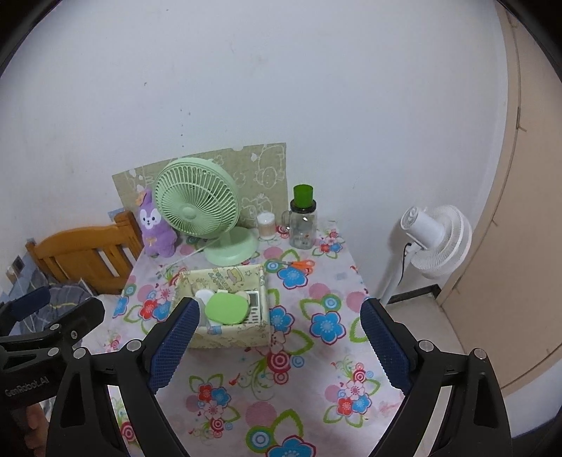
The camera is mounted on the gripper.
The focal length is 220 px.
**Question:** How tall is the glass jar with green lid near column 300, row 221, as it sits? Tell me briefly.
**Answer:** I'd say 184 millimeters.

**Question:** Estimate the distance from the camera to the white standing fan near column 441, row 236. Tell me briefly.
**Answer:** Roughly 605 millimeters.

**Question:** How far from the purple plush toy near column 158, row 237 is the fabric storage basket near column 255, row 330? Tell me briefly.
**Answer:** 454 millimeters or so.

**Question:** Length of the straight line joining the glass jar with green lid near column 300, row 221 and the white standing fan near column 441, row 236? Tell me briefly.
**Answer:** 512 millimeters or so.

